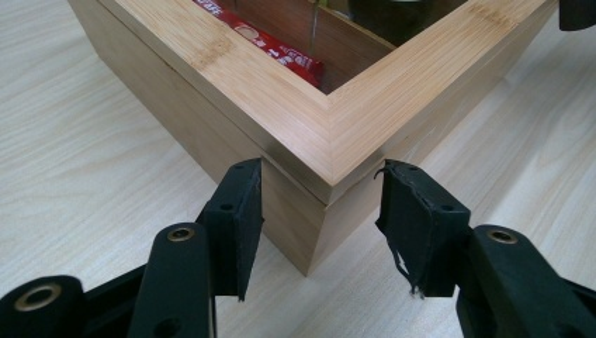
Estimate the distance from the camera to the spot at pixel 350,24. Use centimetres. Digits only.
Answer: 14.3
Could you tell me how far apart the spot at pixel 350,24 and the spot at pixel 353,124 really are? Use centimetres. Digits only.
Answer: 7.5
The spot at pixel 537,155 — depth? Use centimetres. Digits only.
Answer: 20.0
What distance separates the spot at pixel 359,200 from the spot at pixel 156,59? Use centimetres. Digits only.
Answer: 9.1
Give the depth of the spot at pixel 359,200 relative to the camera. Use centimetres. Digits only.
Answer: 10.2
I'd like the distance from the camera to the spot at pixel 156,59. Use centimetres. Digits only.
Answer: 11.5
